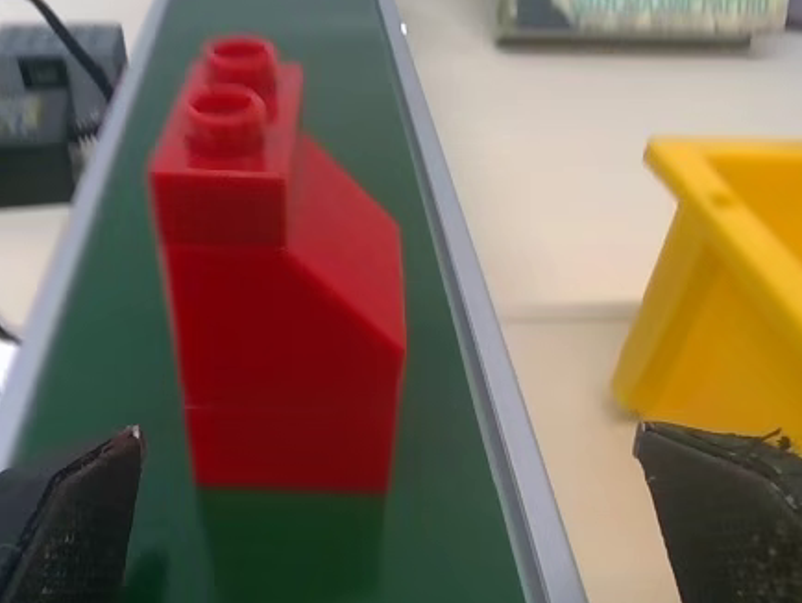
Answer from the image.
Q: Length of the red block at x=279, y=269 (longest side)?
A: 6.7 centimetres.
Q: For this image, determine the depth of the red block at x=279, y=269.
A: 9.1 centimetres.
